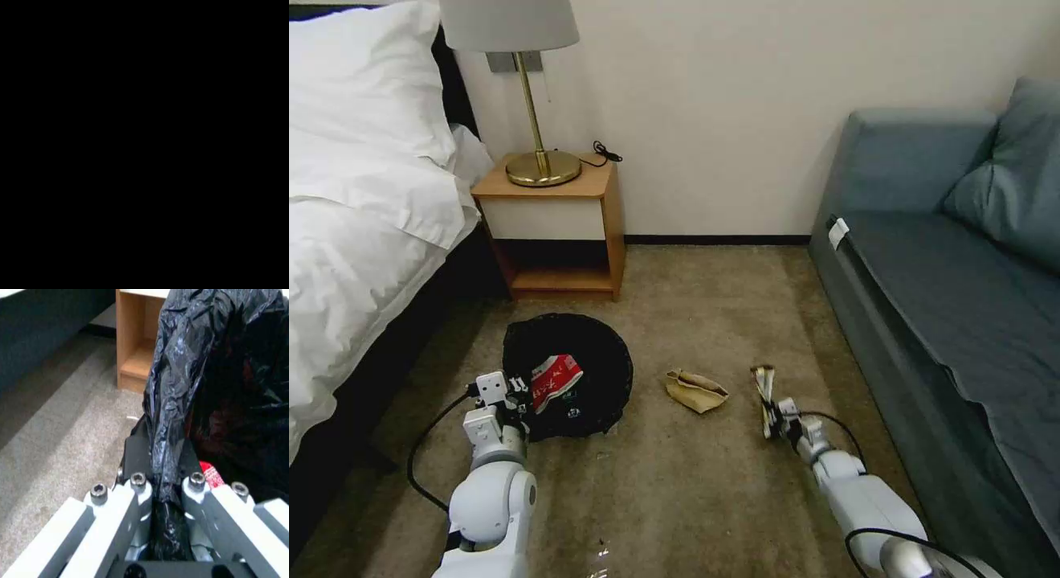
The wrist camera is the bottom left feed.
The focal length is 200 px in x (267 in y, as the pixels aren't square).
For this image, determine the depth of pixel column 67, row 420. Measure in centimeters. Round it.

67 cm

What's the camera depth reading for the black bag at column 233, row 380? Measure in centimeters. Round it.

18 cm

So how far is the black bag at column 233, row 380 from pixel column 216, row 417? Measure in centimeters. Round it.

3 cm

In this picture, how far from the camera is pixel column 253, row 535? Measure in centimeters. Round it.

7 cm

